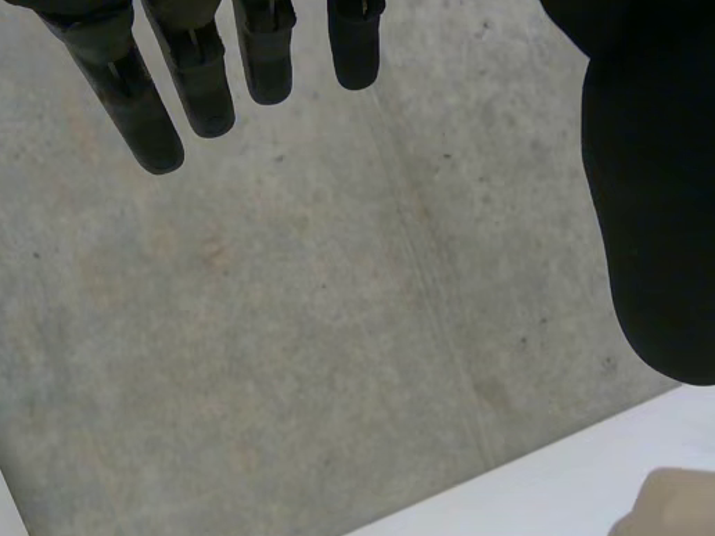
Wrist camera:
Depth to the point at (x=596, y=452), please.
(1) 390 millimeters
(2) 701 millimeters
2
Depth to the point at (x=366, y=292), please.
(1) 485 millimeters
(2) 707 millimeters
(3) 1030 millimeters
2
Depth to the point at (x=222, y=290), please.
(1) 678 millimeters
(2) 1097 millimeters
1
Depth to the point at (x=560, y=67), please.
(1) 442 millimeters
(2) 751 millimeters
2
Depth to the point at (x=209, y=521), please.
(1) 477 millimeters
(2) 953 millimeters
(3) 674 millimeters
3
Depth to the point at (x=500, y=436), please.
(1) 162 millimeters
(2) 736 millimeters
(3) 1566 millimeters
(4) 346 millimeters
2
